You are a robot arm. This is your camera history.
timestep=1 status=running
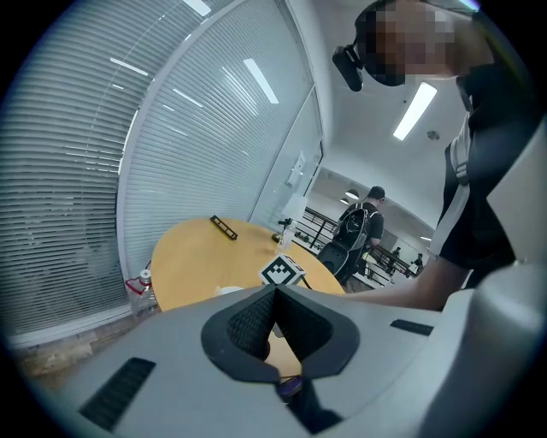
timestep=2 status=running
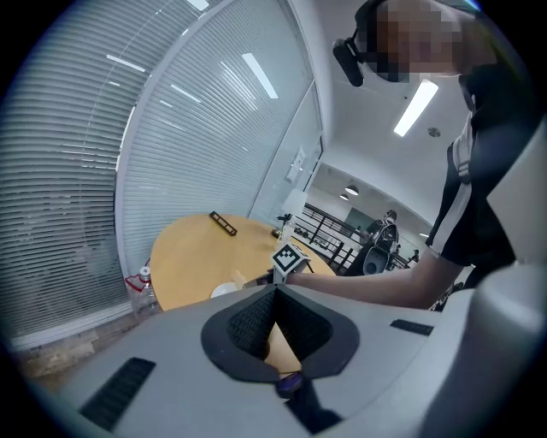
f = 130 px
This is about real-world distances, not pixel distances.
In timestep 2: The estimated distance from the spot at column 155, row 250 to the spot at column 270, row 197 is 136.9 cm.
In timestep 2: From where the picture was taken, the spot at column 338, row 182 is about 402.5 cm away.
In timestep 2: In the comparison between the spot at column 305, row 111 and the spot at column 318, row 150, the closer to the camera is the spot at column 305, row 111.
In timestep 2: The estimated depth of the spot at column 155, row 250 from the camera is 34.0 cm.
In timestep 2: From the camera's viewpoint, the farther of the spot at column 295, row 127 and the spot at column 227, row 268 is the spot at column 295, row 127.
